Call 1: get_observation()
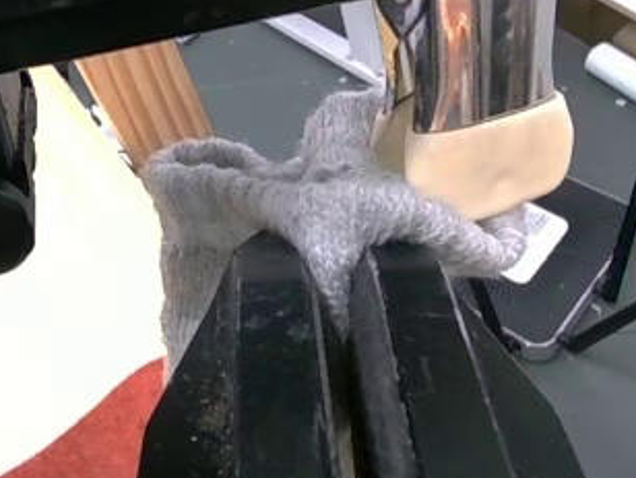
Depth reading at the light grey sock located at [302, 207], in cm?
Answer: 8.8 centimetres
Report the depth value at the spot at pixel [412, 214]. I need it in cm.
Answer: 9.1 centimetres
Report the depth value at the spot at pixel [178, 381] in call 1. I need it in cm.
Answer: 7.0 centimetres
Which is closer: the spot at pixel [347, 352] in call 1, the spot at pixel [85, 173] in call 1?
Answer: the spot at pixel [347, 352] in call 1
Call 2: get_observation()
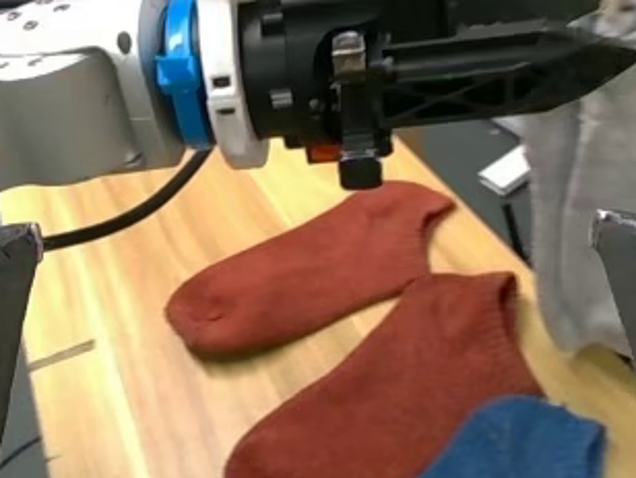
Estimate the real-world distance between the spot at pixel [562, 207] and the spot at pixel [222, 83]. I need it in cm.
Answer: 18.1 centimetres
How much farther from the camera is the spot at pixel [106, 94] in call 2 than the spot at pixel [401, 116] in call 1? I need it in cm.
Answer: 15.8 centimetres
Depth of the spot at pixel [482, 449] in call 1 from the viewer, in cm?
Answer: 6.2 centimetres
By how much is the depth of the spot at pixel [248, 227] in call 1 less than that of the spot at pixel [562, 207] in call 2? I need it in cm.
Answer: 26.3 centimetres
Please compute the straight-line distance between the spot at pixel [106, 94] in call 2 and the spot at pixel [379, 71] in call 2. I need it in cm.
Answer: 8.8 centimetres
